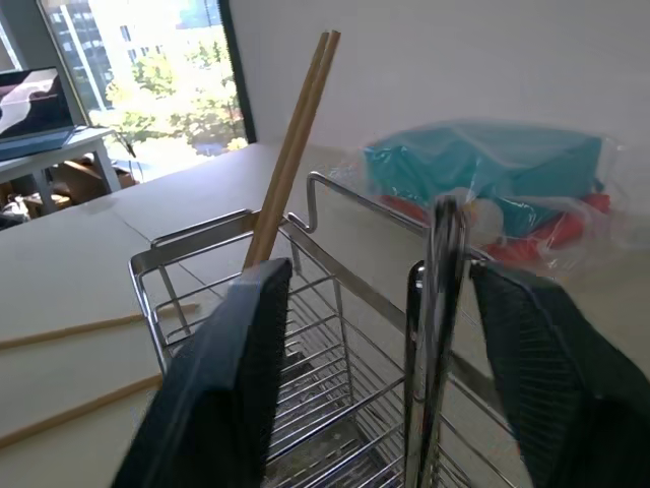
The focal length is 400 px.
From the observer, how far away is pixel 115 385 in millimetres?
331

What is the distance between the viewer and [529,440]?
0.234 ft

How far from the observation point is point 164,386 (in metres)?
0.061

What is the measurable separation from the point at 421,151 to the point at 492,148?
0.078 m

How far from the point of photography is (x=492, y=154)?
0.414 meters

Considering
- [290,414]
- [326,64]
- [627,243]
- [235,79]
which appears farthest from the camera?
[235,79]

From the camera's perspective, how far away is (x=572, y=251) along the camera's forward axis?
38.3 centimetres

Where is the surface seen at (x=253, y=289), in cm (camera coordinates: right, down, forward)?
(-1.3, 0.9, 7.6)

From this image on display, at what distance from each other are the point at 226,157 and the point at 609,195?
0.682 meters

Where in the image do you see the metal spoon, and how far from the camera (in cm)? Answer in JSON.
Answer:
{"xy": [438, 306], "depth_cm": 8.7}

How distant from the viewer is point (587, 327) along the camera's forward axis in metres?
0.067

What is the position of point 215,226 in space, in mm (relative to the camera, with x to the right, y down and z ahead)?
(-56, -9, 216)

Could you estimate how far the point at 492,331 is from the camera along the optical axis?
0.084 metres

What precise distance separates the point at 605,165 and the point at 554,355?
491 millimetres

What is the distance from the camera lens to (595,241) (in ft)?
1.272

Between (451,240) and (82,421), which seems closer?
(451,240)

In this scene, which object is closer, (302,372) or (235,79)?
(302,372)

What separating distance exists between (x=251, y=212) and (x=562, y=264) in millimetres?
309
